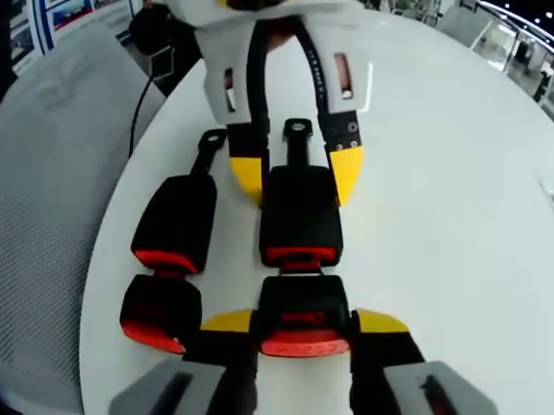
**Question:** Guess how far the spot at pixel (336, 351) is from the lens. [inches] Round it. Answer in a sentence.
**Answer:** From where the picture was taken, the spot at pixel (336, 351) is about 4 in away.

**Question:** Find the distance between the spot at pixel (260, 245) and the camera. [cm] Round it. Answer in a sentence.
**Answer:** From the lens, the spot at pixel (260, 245) is about 14 cm away.

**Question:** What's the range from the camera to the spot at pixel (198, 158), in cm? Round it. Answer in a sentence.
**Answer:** The range from the camera to the spot at pixel (198, 158) is 21 cm.

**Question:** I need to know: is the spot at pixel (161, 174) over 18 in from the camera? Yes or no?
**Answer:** no

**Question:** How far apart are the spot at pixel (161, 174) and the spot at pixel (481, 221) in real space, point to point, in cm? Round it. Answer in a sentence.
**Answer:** The spot at pixel (481, 221) lies at a distance from the spot at pixel (161, 174) of about 32 cm.

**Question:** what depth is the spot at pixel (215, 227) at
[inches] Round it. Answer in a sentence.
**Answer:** The range from the camera to the spot at pixel (215, 227) is 7 in.

